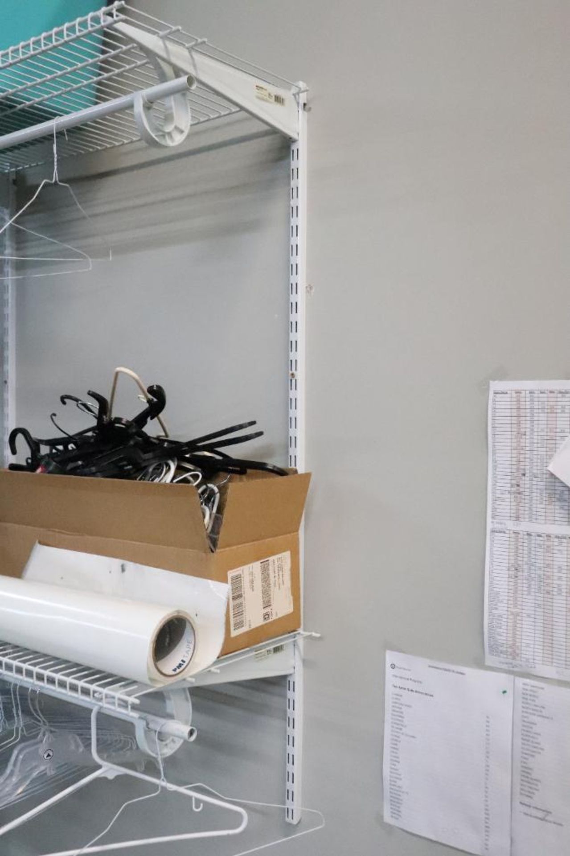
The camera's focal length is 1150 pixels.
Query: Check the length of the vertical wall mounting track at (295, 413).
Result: 1.17 m
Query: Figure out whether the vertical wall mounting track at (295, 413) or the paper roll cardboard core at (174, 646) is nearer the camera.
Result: The paper roll cardboard core
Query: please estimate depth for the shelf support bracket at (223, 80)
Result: 1.67 m
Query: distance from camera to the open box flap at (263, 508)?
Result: 1.65 m
